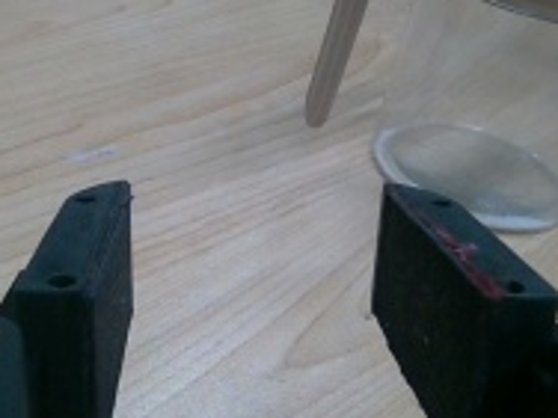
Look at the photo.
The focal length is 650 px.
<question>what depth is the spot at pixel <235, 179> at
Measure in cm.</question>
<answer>roughly 23.1 cm</answer>
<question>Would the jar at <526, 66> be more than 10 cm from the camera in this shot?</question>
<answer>yes</answer>
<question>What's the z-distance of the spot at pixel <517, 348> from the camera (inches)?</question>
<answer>roughly 3.0 in</answer>
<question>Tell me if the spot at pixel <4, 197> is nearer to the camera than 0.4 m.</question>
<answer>yes</answer>
